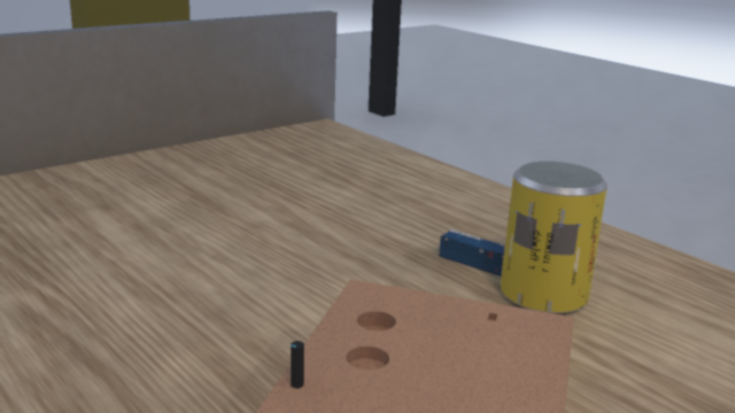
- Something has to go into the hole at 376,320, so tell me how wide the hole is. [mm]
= 25
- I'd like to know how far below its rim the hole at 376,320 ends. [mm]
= 11
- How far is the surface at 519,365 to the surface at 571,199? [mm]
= 179
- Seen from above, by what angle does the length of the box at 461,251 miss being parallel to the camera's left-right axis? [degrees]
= 36
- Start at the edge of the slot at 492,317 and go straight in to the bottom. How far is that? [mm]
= 5
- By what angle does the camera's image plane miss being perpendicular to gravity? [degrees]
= 68
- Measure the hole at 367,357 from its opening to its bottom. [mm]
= 9
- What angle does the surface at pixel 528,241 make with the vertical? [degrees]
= 0
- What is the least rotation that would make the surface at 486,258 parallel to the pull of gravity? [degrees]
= 0
